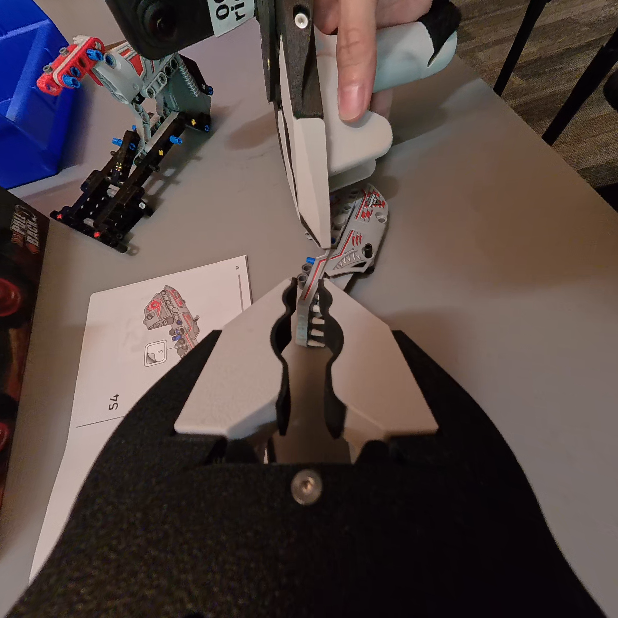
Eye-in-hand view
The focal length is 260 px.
> Report the point-to-point distance between the blue bin seen at [20, 100] and the surface at [466, 81]. Use a full sentence.
Taking depth into account, the blue bin seen at [20, 100] and the surface at [466, 81] are 410 mm apart.
> Next, the distance between the dark box seen at [16, 301] and the open instruction booklet seen at [167, 317]. Use a full sentence.
The 3D distance between the dark box seen at [16, 301] and the open instruction booklet seen at [167, 317] comes to 119 mm.
> Give me the depth of the surface at [207, 355]. Use a full sentence.
From where the picture was taken, the surface at [207, 355] is about 85 mm away.
> How much distance lies between the grey lego assembly seen at [354, 247] and the grey table seen at [468, 334], point to point? Use a full sentence.
The estimated distance from the grey table seen at [468, 334] to the grey lego assembly seen at [354, 247] is 87 mm.
> Between the blue bin seen at [20, 100] and the dark box seen at [16, 301], which is further from where the shot was taken? Use a full sentence.
Comparing how far the dark box seen at [16, 301] and the blue bin seen at [20, 100] are from the camera, the farther is the blue bin.
> Which sits further from the lens, the open instruction booklet seen at [167, 317] or the grey table seen at [468, 334]? Use a full sentence.
Of the grey table seen at [468, 334] and the open instruction booklet seen at [167, 317], the one farther from the camera is the open instruction booklet.
